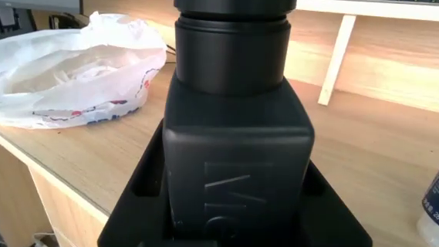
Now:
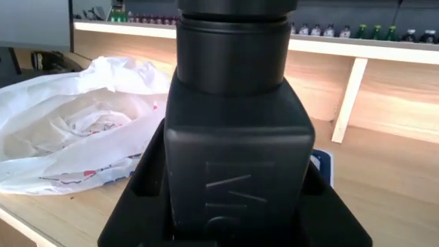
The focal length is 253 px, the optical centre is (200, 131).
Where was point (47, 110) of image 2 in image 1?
[51, 63]
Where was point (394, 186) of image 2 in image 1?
[364, 143]
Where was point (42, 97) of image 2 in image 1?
[46, 50]
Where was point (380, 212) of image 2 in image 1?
[339, 162]
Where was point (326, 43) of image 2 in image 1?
[316, 0]
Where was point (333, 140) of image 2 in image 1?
[319, 102]
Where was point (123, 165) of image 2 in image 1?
[106, 108]
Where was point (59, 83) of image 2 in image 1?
[61, 38]
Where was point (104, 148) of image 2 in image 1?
[86, 89]
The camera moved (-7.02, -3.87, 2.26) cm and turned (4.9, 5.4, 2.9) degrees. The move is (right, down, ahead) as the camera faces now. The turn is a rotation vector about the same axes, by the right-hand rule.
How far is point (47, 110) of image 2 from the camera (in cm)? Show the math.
Same point in image 1: (51, 63)
Lens distortion: small
Without the rotation = (51, 63) rotated by (-4.9, -5.4, -2.9) degrees = (17, 91)
Disparity in x = 17 − 47 = -30 px
Pixels from centre = 17 − 200 = -183 px
Depth = (focal length × move right − pixels from centre × move ahead) / disparity = (253 × (-7.02) − (-183) × 2.26) / (-30) = (-1776.06 − (-413.58)) / (-30) = -1362.48 / (-30) = 45.4 cm
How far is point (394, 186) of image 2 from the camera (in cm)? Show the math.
Same point in image 1: (364, 143)
Lens distortion: small
Without the rotation = (364, 143) rotated by (-4.9, -5.4, -2.9) degrees = (334, 156)
Disparity in x = 334 − 394 = -60 px
Pixels from centre = 334 − 200 = 134 px
Depth = (focal length × move right − pixels from centre × move ahead) / disparity = (253 × (-7.02) − 134 × 2.26) / (-60) = (-1776.06 − 302.84) / (-60) = -2078.9 / (-60) = 34.6 cm
